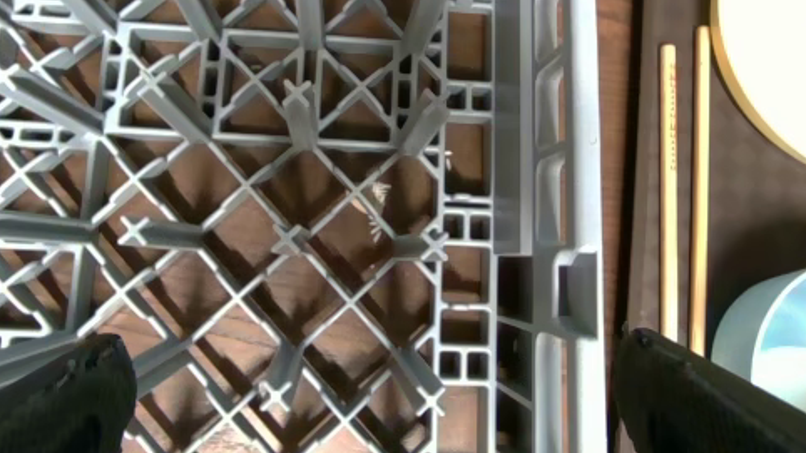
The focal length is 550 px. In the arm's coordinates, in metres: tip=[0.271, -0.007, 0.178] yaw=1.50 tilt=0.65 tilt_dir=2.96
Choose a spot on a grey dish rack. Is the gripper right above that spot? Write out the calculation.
Grey dish rack: at (251, 117)
Where the gripper would land: (336, 303)
Gap right in the image ≈ -0.047 m
Gap up in the image ≈ 0.094 m
Image right, in the arm's axes = (cos(yaw), sin(yaw)) = (cos(1.50), sin(1.50)) = (0.071, 0.997)
Image up, in the arm's axes = (-sin(yaw), cos(yaw)) = (-0.997, 0.071)
Move = gap right × image right + gap up × image up = -0.047 × (0.071, 0.997) + 0.094 × (-0.997, 0.071) = (-0.097, -0.040) m
Target = tip + move = (0.271, -0.007) + (-0.097, -0.040) = (0.174, -0.047) m
Distance to move = √((-0.097)² + (-0.040)²) = 0.105 m
Lined up (within 0.02 m)? 0.105 ≥ 0.02, so no
